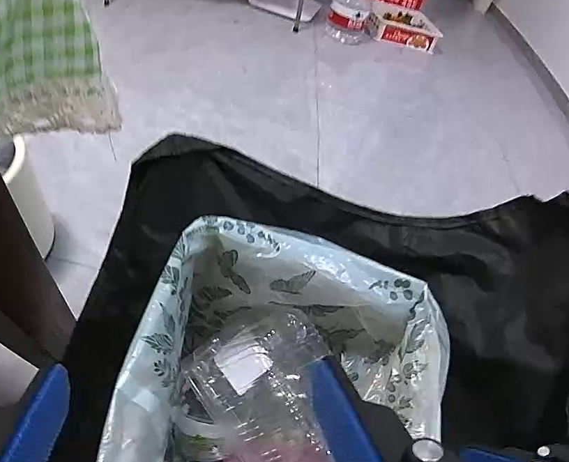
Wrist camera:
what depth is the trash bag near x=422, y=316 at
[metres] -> Somewhere near 0.317 m.
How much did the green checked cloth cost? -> The photo can't tell me what the cloth cost.
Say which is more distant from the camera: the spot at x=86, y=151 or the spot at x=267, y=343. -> The spot at x=86, y=151 is farther.
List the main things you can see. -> Patterned bin liner, clear plastic packaging, black sheet-like material, checked cloth, bottle, red and white box, tiled floor
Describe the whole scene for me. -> The camera looks down into an open bin with a pale, leaf-patterned liner that holds clear plastic packaging. Black sheet-like material surrounds the bin on a grey tiled floor, and blue gripper fingers show at the bottom. A green and white checked cloth hangs at the upper left, and a bottle and a red and white box sit on the floor at the back.
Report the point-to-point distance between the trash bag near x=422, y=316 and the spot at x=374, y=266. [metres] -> It's about 0.056 m.
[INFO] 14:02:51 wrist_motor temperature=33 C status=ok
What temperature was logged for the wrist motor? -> 33 C
